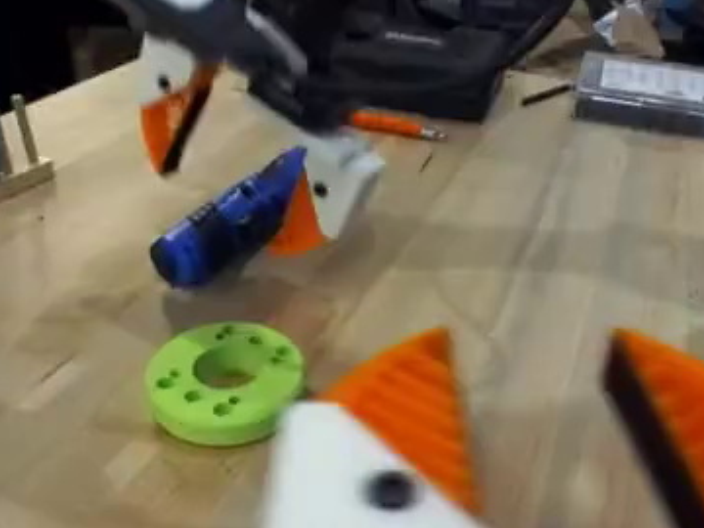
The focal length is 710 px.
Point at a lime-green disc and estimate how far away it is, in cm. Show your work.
Position in the image: (223, 376)
Edges: (145, 384), (302, 384)
Size in pixels = 302 - 145 = 157 px
Actual size ~ 8.4 cm
Depth = focal length * actual size / size in pixels = 710 * 8.4 / 157 = 38.0 cm
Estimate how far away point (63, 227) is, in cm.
55.4
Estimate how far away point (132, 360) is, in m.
0.43
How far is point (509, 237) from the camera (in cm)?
58.0
